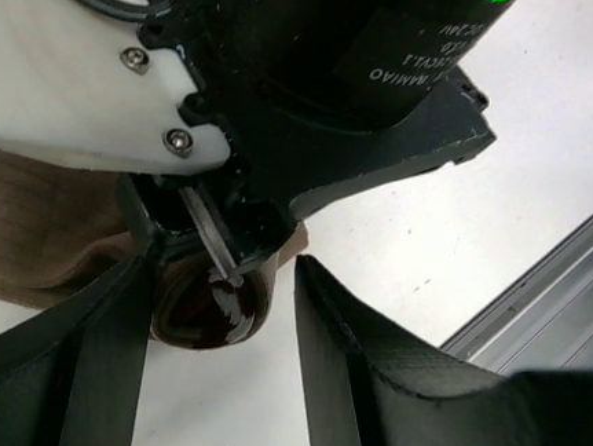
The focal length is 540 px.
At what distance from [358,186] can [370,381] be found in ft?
0.177

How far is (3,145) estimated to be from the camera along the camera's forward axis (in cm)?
7.5

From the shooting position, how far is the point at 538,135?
323 millimetres

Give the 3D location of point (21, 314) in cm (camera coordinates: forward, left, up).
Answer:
(17.9, 9.5, -3.2)

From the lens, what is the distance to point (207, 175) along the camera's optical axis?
0.102 meters

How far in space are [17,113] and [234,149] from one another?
0.041 metres

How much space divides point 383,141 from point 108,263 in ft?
0.301

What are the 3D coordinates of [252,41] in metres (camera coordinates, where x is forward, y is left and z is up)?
(0.102, 0.008, 0.035)

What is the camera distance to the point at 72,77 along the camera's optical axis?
0.285 ft

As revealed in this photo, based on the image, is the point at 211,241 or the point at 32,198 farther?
the point at 32,198

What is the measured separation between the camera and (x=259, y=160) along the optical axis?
0.102 meters

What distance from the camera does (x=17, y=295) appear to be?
14.8 cm

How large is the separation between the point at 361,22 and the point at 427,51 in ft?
0.047

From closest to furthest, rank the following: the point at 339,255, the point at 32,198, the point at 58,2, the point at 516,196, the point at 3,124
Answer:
1. the point at 3,124
2. the point at 58,2
3. the point at 32,198
4. the point at 339,255
5. the point at 516,196

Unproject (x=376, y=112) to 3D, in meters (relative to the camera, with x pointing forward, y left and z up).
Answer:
(0.111, -0.016, 0.023)

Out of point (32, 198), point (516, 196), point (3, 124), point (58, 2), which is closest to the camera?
point (3, 124)

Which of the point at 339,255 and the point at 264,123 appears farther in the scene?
the point at 339,255

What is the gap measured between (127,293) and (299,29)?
6.4 cm

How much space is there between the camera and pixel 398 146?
0.394 feet

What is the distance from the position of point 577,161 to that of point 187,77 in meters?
0.305

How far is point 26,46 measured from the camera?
0.273 feet

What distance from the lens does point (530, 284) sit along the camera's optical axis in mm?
319

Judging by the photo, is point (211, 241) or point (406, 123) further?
point (406, 123)
